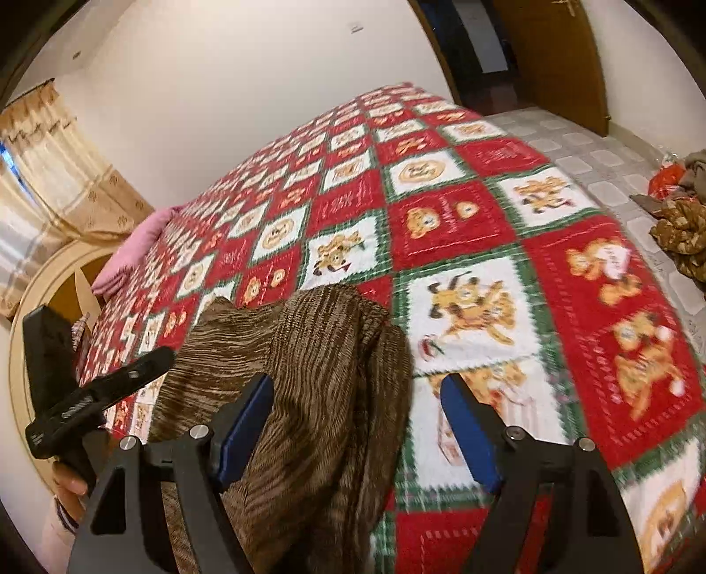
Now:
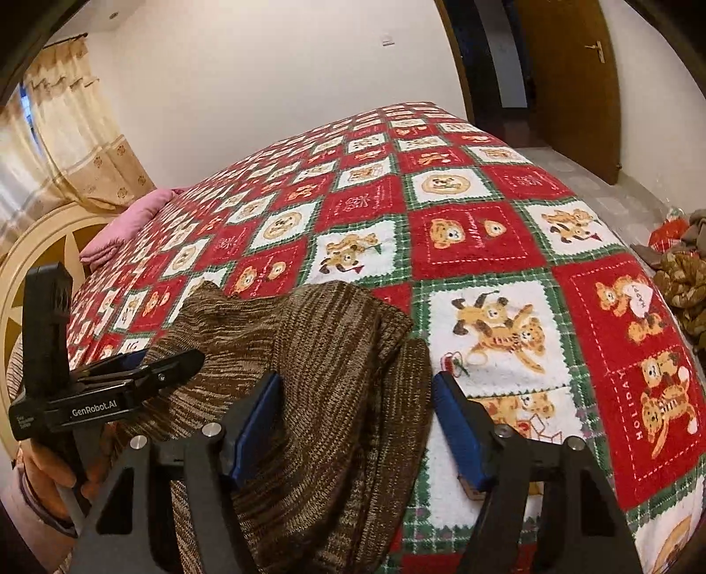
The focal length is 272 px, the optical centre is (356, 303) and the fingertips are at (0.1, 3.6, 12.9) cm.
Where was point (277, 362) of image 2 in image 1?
[275, 359]
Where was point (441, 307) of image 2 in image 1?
[418, 294]
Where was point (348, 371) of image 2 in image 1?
[339, 362]
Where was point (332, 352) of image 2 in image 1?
[324, 346]
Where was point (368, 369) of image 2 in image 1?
[355, 359]
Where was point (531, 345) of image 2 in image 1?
[502, 320]
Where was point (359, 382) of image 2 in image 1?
[350, 370]
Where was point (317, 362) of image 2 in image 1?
[314, 355]
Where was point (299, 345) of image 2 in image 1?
[297, 343]
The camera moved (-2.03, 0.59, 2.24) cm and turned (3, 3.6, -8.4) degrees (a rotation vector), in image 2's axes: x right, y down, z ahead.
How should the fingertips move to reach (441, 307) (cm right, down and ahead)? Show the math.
In image 1: (418, 294)
Lens distortion: small
Without the rotation = (418, 294) rotated by (-3, -3.6, 8.4) degrees = (400, 316)
Disparity in x = 400 - 441 = -41 px
Pixels from centre = 400 - 356 = 44 px
Depth = (focal length * move right - pixels from centre * move ahead) / disparity = (272 * (-2.03) - 44 * 2.24) / (-41) = (-552.16 - 98.56) / (-41) = -650.72 / (-41) = 15.9 cm
Right of the camera = (x - centre x) * depth / focal length = (441 - 356) * 15.9 / 272 = 5.0 cm
Down from the camera = (y - centre y) * depth / focal length = (307 - 303) * 15.9 / 272 = 0.2 cm
From the fingertips = (right, down, depth) - fingertips = (5.0, 0.2, 15.9) - (0.1, 3.6, 12.9) = (4.9, -3.4, 3.0) cm
Between the fingers? no
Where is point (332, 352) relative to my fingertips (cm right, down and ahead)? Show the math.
In image 1: (324, 346)
Lens distortion: small
Without the rotation = (324, 346) rotated by (-3, -3.6, 8.4) degrees = (299, 355)
Disparity in x = 299 - 332 = -33 px
Pixels from centre = 299 - 356 = -57 px
Depth = (focal length * move right - pixels from centre * move ahead) / disparity = (272 * (-2.03) - (-57) * 2.24) / (-33) = (-552.16 - (-127.68)) / (-33) = -424.48 / (-33) = 12.9 cm
Right of the camera = (x - centre x) * depth / focal length = (332 - 356) * 12.9 / 272 = -1.1 cm
Down from the camera = (y - centre y) * depth / focal length = (352 - 303) * 12.9 / 272 = 2.3 cm
From the fingertips = (right, down, depth) - fingertips = (-1.1, 2.3, 12.9) - (0.1, 3.6, 12.9) = (-1.2, -1.3, 0.0) cm
Between the fingers? maybe
